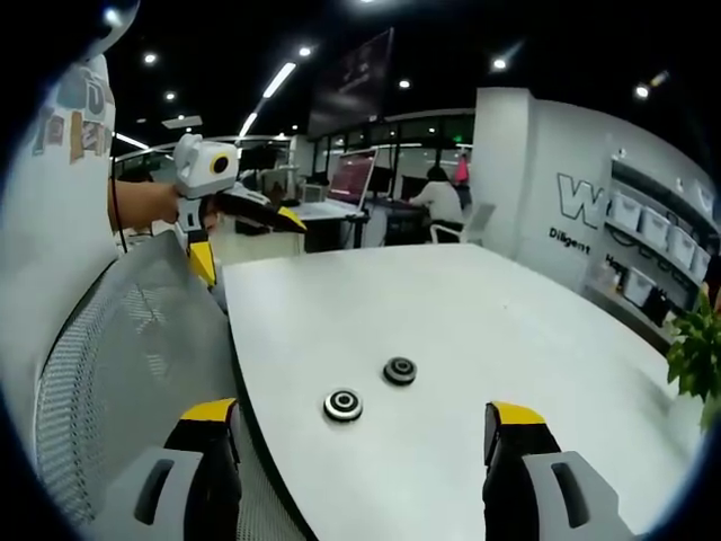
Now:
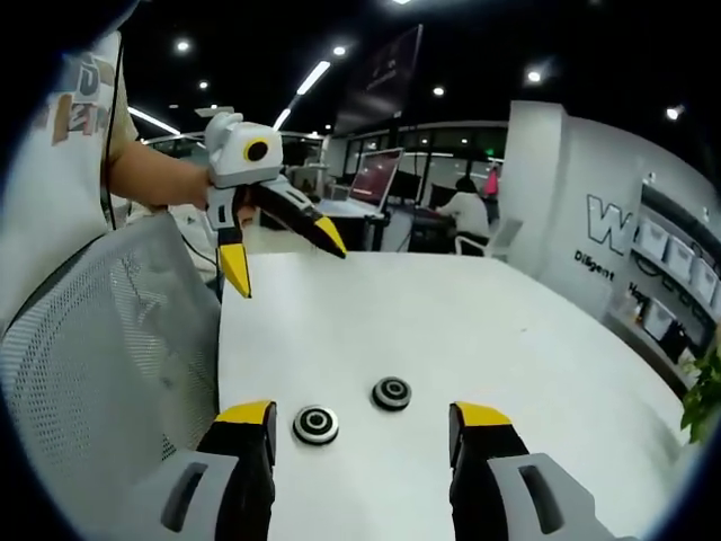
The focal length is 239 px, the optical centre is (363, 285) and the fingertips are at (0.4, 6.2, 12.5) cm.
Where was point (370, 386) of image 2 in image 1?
[381, 366]
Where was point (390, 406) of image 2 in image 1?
[400, 381]
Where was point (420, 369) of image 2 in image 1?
[420, 346]
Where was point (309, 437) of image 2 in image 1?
[339, 415]
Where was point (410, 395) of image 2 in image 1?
[416, 370]
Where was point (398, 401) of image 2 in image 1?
[406, 376]
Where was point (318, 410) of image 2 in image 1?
[344, 392]
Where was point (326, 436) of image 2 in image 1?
[353, 413]
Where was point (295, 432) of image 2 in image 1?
[326, 411]
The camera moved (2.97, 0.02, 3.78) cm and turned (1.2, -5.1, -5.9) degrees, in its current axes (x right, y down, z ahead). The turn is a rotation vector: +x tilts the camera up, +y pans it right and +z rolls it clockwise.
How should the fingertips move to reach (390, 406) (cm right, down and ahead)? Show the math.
Match in image 1: (400, 381)
Lens distortion: small
With the camera's turn undone = (400, 381) rotated by (-1.2, 5.1, 5.9) degrees = (412, 393)
Parallax in x = 412 - 390 = 22 px
Pixels from centre = 412 - 363 = 49 px
Depth = (focal length * move right - pixels from centre * move ahead) / parallax = (239 * 2.97 - 49 * 3.78) / 22 = (709.83 - 185.22) / 22 = 524.61 / 22 = 23.8 cm
Right of the camera ≈ 3.0 cm
Down from the camera ≈ 13.3 cm
From the fingertips = (right, down, depth) - fingertips = (3.0, 13.3, 23.8) - (0.4, 6.2, 12.5) = (2.6, 7.1, 11.3) cm
Would closing now pinch that exact spot? no
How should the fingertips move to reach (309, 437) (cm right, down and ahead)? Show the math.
Match in image 1: (339, 415)
Lens distortion: too large to triangulate
Depth ≈ 17.7 cm
Right of the camera ≈ -4.8 cm
Down from the camera ≈ 13.5 cm
From the fingertips = (right, down, depth) - fingertips = (-4.8, 13.5, 17.7) - (0.4, 6.2, 12.5) = (-5.2, 7.3, 5.2) cm
Would closing now pinch that exact spot? no
